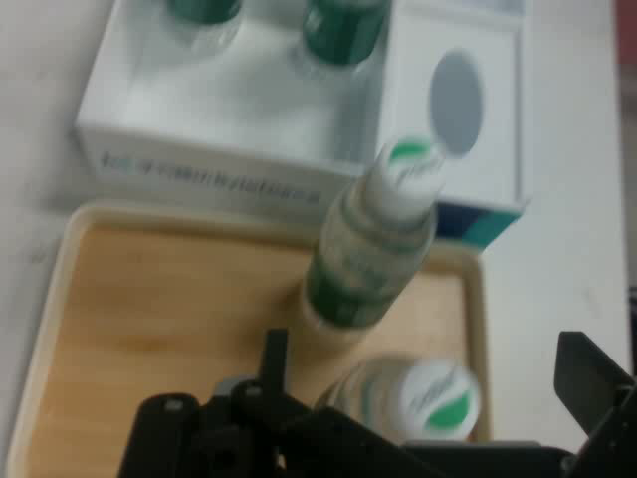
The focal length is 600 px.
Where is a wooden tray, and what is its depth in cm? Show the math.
Location: (150, 319)
Endpoints: (37, 341), (485, 341)
Size in pixels = 485 - 37 = 448 px
Real size ~ 30.6 cm
Depth = focal length * real size / size in pixels = 600 * 30.6 / 448 = 41.0 cm
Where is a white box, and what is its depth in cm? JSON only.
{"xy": [300, 130], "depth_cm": 48.6}
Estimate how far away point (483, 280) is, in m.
0.46
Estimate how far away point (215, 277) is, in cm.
43.0
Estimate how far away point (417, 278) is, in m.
0.46
